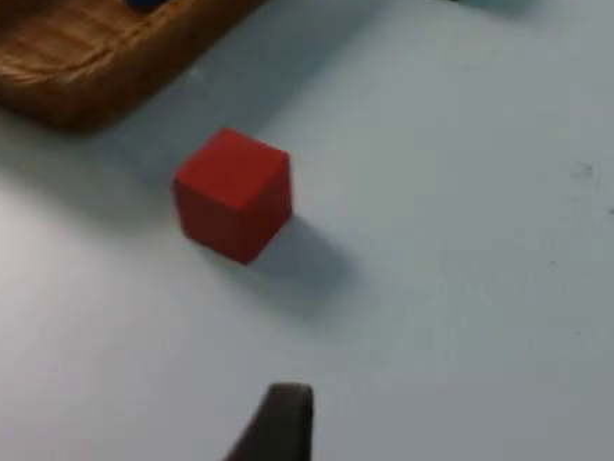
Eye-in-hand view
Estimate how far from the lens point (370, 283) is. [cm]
49.3 centimeters.

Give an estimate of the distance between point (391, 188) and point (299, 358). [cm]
13.9 centimeters.

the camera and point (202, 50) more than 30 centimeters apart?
Yes.

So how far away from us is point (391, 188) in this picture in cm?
54.2 centimeters.

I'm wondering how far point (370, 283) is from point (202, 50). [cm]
24.7 centimeters.

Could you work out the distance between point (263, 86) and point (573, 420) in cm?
31.9 centimeters.

